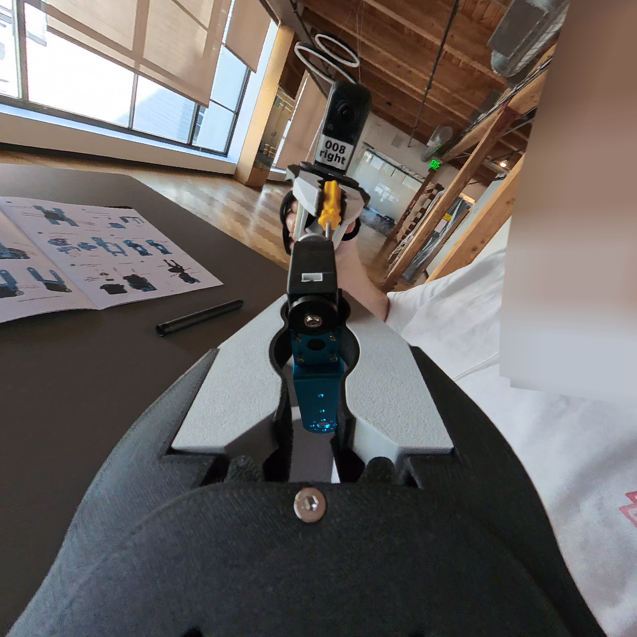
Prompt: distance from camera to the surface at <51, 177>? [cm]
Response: 53.2 cm

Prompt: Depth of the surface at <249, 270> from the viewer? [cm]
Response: 61.8 cm

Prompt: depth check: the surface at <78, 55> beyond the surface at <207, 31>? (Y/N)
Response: N

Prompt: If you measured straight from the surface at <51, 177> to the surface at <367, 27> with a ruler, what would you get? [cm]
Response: 603.0 cm

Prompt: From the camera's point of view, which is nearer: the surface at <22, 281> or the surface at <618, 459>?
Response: the surface at <618, 459>

